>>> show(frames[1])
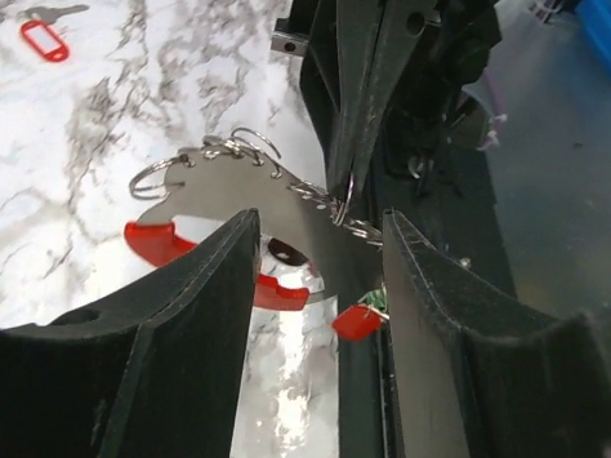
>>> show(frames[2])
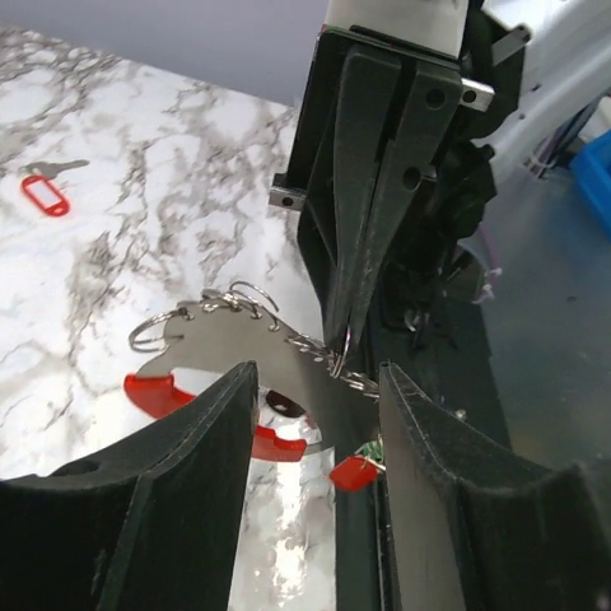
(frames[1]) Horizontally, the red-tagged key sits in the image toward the left.
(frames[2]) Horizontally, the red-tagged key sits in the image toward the left.
